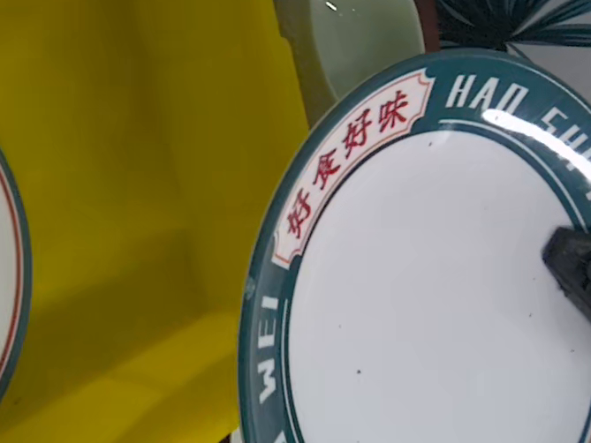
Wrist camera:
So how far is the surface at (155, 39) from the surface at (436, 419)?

The segment joining the surface at (155, 39) and the surface at (436, 419) has a length of 257 mm.

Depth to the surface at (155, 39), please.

The surface at (155, 39) lies at roughly 383 mm from the camera.

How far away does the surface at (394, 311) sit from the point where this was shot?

Seen from the camera, the surface at (394, 311) lies at a depth of 253 mm.

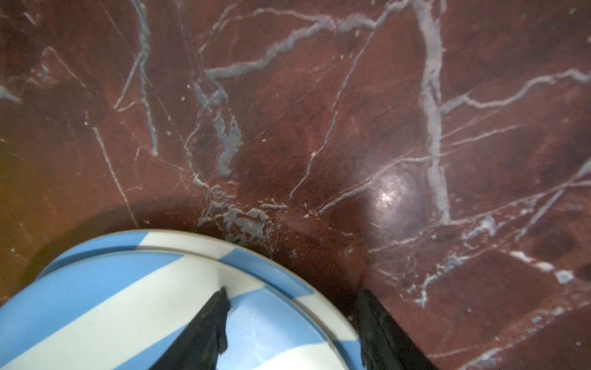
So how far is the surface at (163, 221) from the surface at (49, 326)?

The segment joining the surface at (163, 221) and the surface at (49, 326) has a length of 75 mm.

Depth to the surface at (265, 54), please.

The surface at (265, 54) lies at roughly 76 mm from the camera.

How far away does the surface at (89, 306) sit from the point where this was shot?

Seen from the camera, the surface at (89, 306) lies at a depth of 97 mm.

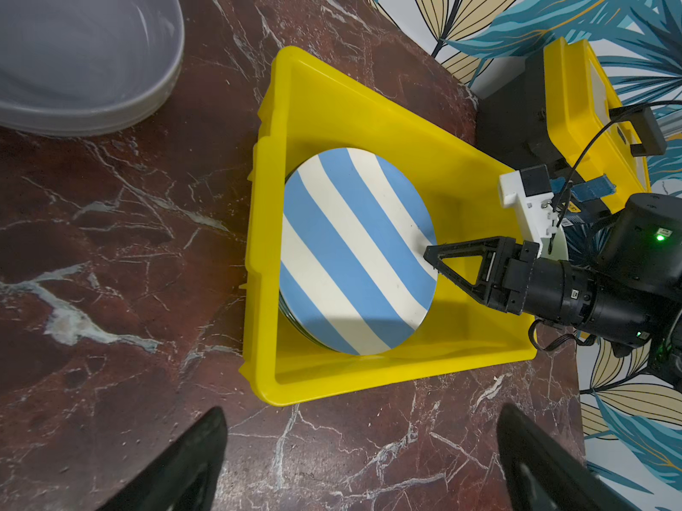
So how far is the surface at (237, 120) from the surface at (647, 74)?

The segment joining the surface at (237, 120) and the surface at (647, 74) has a length of 758 mm.

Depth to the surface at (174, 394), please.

The surface at (174, 394) lies at roughly 238 mm from the camera.

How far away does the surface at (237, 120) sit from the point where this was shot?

Seen from the camera, the surface at (237, 120) lies at a depth of 296 mm.

